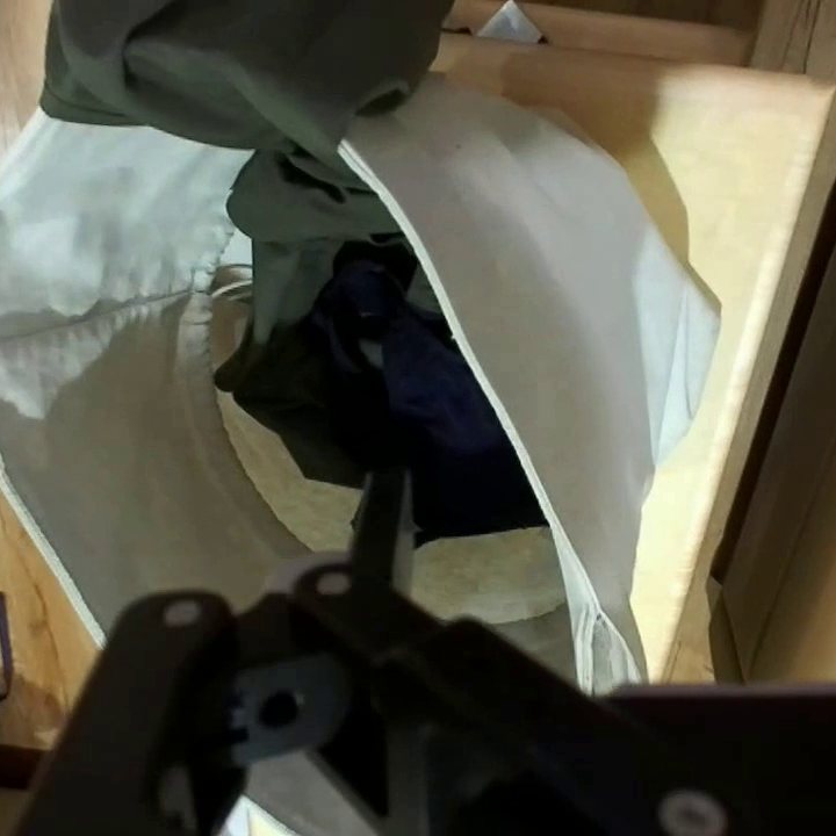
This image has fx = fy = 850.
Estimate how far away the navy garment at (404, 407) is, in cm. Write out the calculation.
Real span ≈ 24.2 cm
Edge pixels: (334, 277), (473, 534)
Span in pixels = √((473 - 334)² + (534 - 277)²) = 292 px
Distance = focal length · real span / span in pixels = 850 · 24.2 / 292 = 70.4 cm
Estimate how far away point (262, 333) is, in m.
0.630
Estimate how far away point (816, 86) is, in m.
0.650
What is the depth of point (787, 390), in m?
1.187
